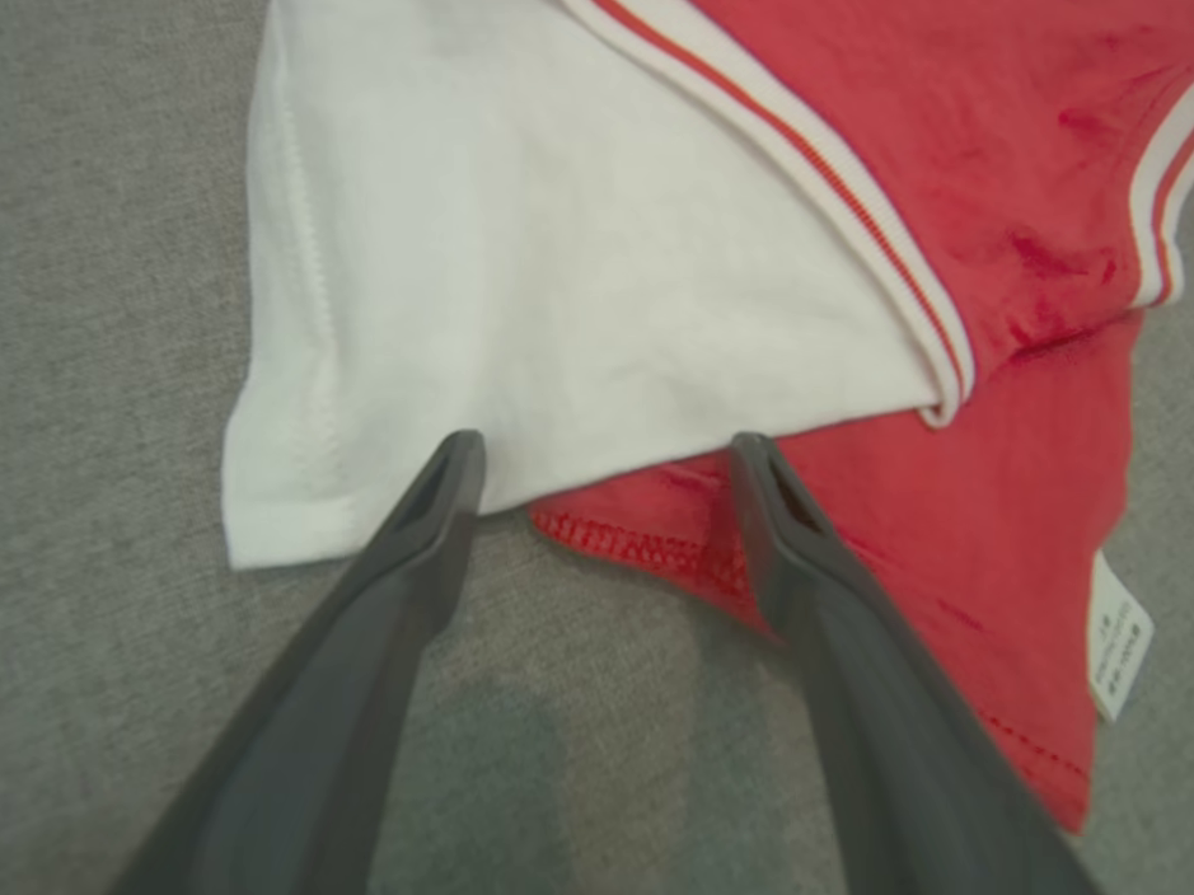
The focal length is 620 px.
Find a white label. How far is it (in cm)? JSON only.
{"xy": [1117, 619], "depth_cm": 12.5}
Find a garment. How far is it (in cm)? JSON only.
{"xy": [552, 276], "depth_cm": 12.4}
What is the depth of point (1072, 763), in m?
0.112
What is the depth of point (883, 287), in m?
0.131
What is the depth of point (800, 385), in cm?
12.5
